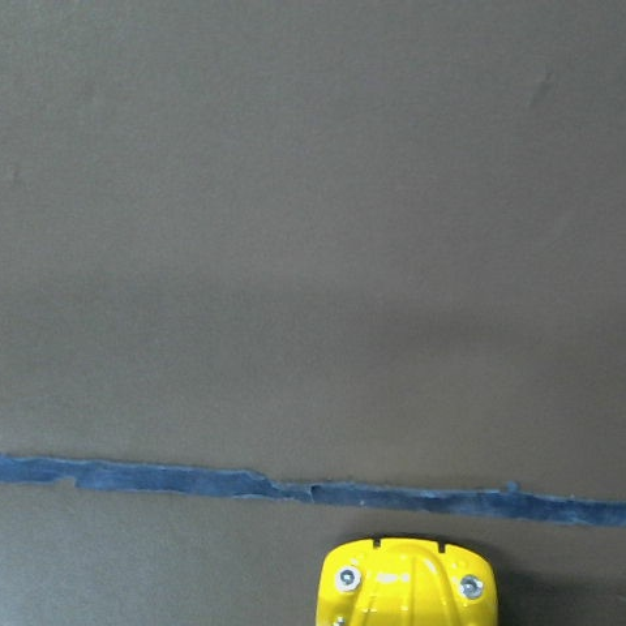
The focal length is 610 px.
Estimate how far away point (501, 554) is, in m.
0.172
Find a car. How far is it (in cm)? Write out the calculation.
Position in the image: (406, 590)
Edges: (318, 581), (494, 581)
Span in pixels = 494 − 318 = 176 px
Actual span ≈ 4.6 cm
Distance from the camera = focal length × actual span / span in pixels = 610 × 4.6 / 176 = 15.9 cm
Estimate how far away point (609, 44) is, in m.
0.133
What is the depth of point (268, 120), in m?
0.141
